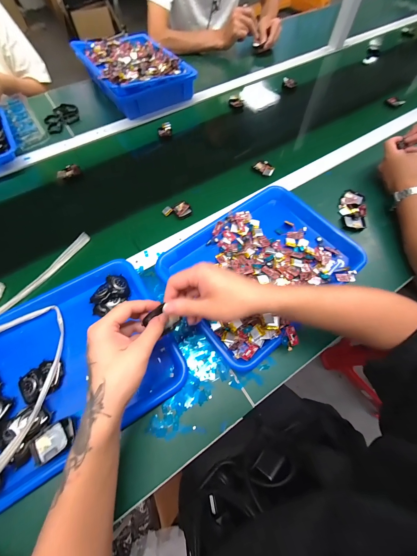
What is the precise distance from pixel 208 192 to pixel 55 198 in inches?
33.33

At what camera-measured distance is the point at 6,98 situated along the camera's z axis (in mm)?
678

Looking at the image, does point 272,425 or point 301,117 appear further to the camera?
point 301,117

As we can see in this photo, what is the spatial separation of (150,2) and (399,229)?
41.30 inches

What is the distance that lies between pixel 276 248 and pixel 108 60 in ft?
2.451

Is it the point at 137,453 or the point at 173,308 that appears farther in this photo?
the point at 137,453

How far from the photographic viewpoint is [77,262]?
0.456 metres

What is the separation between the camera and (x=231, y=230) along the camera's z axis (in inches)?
18.35

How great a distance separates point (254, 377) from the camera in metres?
0.356

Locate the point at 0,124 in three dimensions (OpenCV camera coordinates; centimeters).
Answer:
(-52.7, -39.0, 56.6)

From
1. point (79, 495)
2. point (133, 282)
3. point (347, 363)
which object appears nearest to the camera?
point (79, 495)

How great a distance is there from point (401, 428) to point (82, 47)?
1107mm

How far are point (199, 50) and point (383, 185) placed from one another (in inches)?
30.79

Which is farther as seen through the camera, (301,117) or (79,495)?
(301,117)

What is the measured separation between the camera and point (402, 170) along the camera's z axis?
458 millimetres

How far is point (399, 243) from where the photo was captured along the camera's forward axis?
17.78 inches

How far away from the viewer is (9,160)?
0.536 metres

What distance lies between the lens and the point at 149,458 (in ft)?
1.013

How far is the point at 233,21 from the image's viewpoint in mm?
710

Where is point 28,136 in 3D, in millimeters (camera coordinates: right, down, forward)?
(-483, -380, 600)

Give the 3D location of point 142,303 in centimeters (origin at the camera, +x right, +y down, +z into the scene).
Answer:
(-8.2, 3.1, 27.5)

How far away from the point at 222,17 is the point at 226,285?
3.919 feet

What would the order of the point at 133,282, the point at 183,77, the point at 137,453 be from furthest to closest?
the point at 183,77 → the point at 133,282 → the point at 137,453
